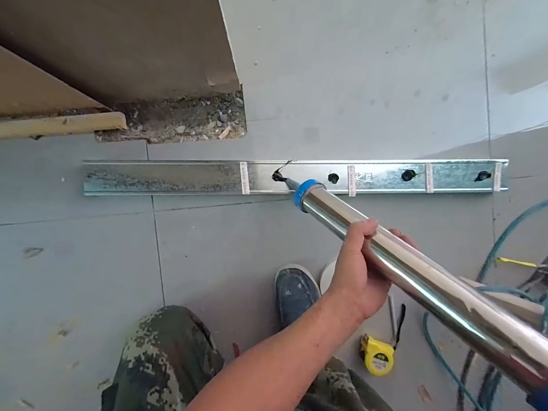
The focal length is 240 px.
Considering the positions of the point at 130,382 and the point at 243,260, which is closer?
the point at 130,382

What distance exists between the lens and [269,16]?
514mm

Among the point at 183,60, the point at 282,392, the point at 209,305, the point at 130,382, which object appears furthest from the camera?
the point at 209,305

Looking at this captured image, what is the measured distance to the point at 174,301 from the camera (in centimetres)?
55.4

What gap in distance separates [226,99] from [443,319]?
1.826ft

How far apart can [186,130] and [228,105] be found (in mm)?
116

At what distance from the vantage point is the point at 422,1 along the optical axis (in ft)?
1.780

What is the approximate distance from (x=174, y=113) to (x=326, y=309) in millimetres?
526

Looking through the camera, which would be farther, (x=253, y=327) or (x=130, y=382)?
(x=253, y=327)

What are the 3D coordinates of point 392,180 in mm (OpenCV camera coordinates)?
(262, -56, 533)

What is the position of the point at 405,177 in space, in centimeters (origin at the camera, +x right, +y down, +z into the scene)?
(29.2, -6.2, 53.4)

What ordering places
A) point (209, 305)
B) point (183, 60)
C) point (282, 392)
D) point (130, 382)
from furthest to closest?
point (209, 305) → point (183, 60) → point (130, 382) → point (282, 392)

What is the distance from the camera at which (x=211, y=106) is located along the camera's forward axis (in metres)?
0.571

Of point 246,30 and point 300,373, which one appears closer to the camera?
point 300,373

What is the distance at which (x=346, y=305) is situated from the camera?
12.03 inches

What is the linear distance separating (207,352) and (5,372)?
534mm

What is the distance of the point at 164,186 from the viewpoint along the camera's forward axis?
0.517 metres

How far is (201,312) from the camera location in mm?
553

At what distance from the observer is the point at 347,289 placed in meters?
0.309

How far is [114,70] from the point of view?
1.450 ft

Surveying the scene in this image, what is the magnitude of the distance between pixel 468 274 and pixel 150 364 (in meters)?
0.721

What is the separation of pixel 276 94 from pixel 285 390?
53.5cm

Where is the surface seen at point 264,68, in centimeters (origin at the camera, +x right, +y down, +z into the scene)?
(-2.2, -30.5, 53.9)
